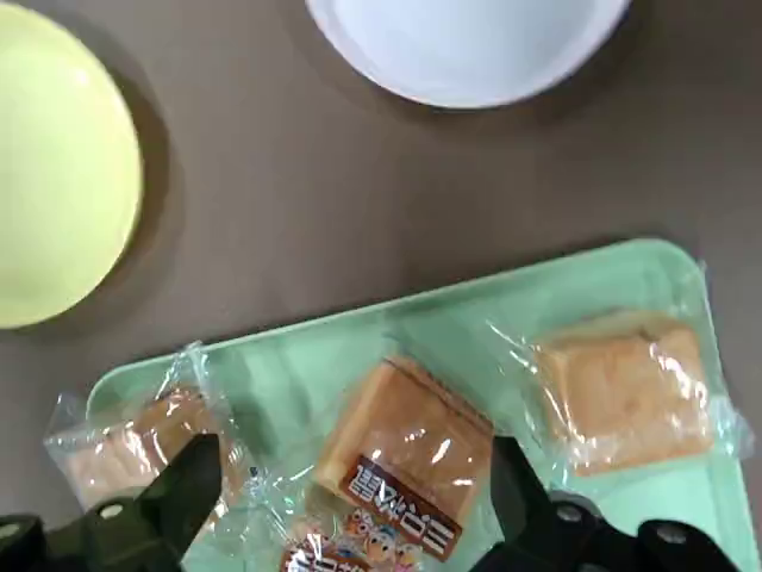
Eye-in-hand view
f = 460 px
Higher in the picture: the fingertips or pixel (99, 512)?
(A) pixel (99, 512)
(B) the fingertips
B
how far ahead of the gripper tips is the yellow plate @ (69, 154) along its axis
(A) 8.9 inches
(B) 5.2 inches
B
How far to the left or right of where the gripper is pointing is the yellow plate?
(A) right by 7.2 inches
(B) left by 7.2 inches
B
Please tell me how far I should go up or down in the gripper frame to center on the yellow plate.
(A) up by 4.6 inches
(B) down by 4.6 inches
A
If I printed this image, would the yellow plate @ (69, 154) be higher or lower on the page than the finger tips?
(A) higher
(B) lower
A
